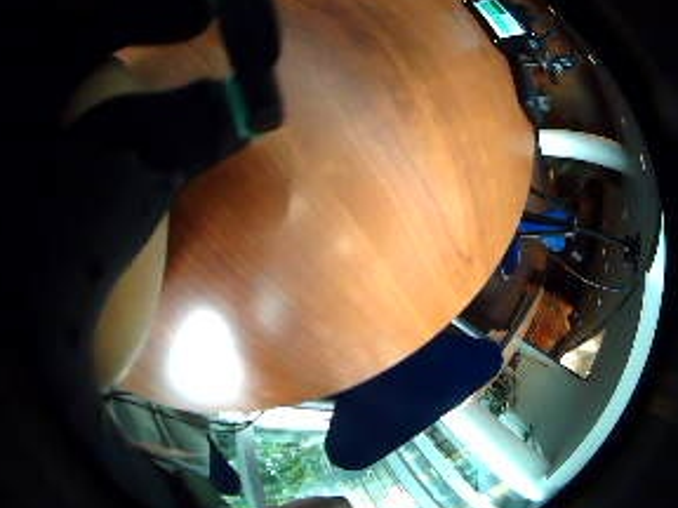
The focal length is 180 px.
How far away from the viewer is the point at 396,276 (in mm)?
93

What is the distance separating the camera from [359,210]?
7.5 centimetres

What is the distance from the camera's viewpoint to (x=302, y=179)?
6.4cm

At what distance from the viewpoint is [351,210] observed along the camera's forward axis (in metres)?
0.074
